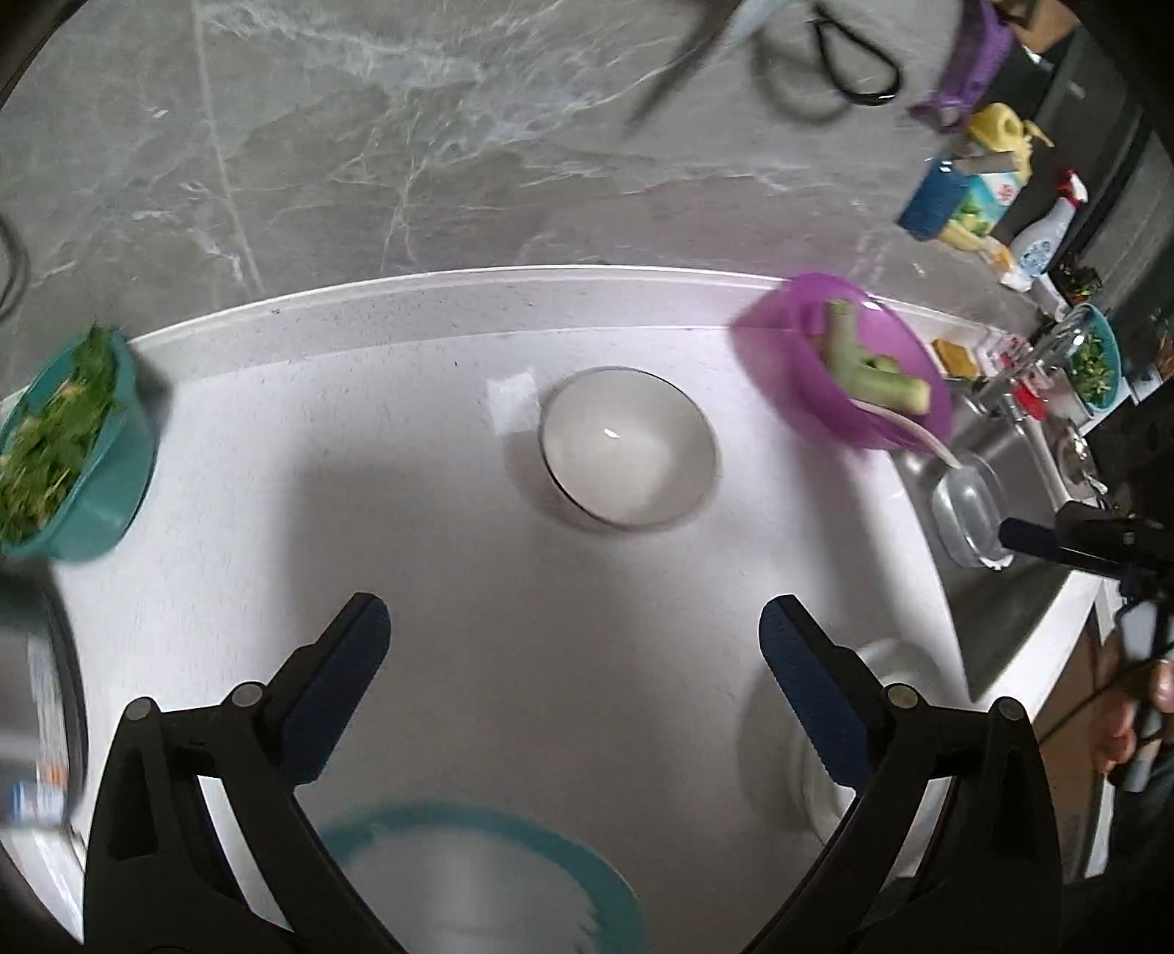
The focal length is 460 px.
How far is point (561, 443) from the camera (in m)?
0.331
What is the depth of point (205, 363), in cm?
30.0
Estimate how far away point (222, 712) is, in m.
0.053
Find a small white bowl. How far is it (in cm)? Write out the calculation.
Location: (629, 448)
Edges: (564, 384), (690, 509)
Apparent size = sqrt((690 - 564)^2 + (509 - 384)^2) = 177 px
True size ≈ 13.4 cm
Distance from the camera = focal length * true size / apparent size = 460 * 13.4 / 177 = 34.8 cm
